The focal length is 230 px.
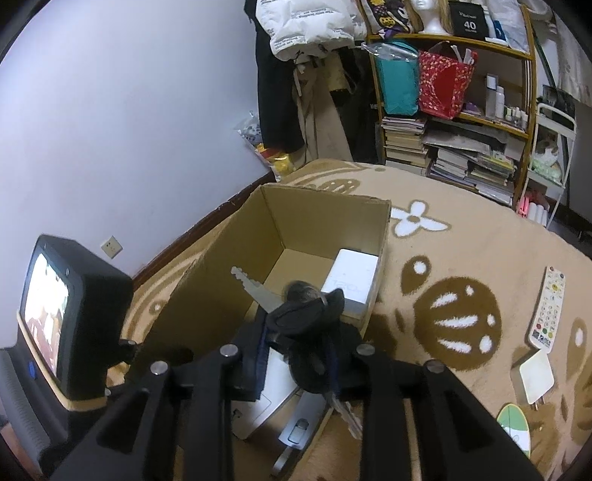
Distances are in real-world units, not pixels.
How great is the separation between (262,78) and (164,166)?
595 millimetres

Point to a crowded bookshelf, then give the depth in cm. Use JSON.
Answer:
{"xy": [466, 154], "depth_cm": 74.3}

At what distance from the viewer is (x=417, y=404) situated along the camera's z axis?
0.184ft

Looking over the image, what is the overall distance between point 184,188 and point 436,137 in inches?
46.80

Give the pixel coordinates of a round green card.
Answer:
[516, 430]

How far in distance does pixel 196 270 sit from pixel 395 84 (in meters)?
0.941

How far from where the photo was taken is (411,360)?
190 mm

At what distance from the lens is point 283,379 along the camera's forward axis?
0.627ft

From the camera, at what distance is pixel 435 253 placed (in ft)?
0.873

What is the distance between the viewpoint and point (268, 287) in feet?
0.951

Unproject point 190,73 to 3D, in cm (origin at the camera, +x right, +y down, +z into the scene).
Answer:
(-48.7, -77.6, 79.7)

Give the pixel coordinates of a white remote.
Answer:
(546, 309)

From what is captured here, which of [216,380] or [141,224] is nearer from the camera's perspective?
[216,380]

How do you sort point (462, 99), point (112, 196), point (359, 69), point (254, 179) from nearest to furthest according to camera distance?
point (462, 99)
point (112, 196)
point (359, 69)
point (254, 179)

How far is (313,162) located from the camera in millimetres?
578

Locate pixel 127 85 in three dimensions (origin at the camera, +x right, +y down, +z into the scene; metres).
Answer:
(-0.718, -0.671, 0.632)

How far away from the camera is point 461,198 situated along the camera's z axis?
1.100 feet

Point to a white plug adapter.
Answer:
(533, 377)

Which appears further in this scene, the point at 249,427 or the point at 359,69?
the point at 359,69

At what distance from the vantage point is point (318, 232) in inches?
10.79

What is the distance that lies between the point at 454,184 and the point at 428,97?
1.367 feet
